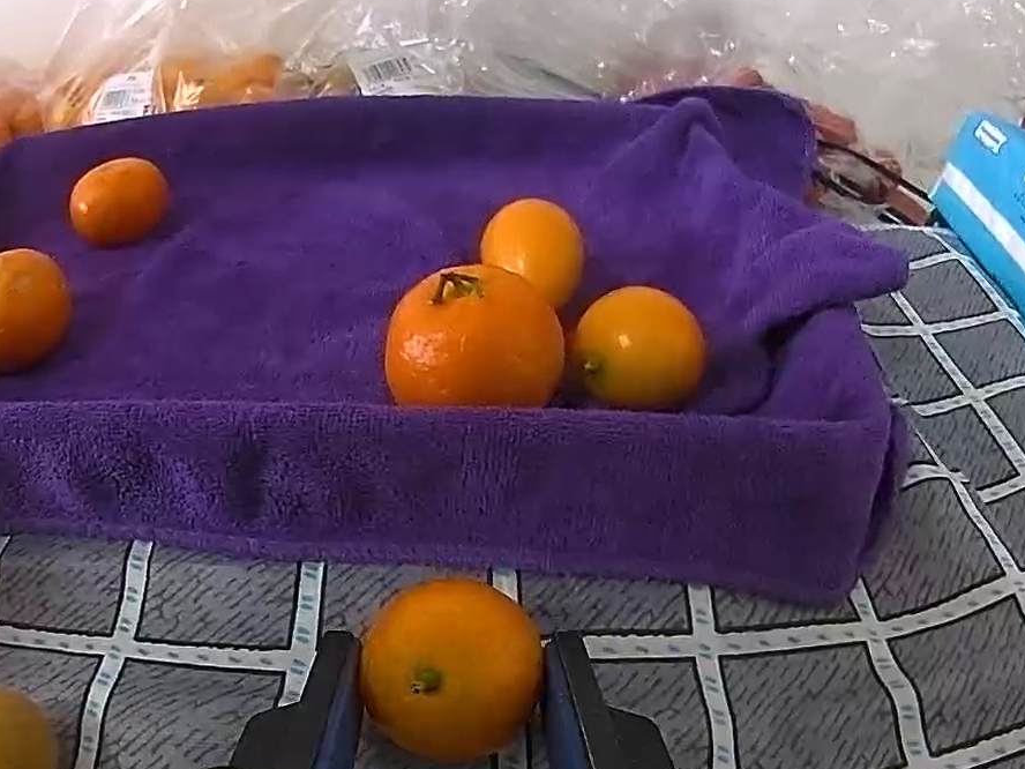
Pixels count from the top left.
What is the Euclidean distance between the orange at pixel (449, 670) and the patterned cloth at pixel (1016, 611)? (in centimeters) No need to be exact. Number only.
14
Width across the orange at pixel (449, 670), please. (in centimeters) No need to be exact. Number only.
3
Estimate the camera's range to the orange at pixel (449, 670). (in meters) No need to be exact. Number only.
0.10
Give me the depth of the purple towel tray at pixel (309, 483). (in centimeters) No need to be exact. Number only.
14
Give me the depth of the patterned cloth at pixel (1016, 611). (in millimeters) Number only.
126
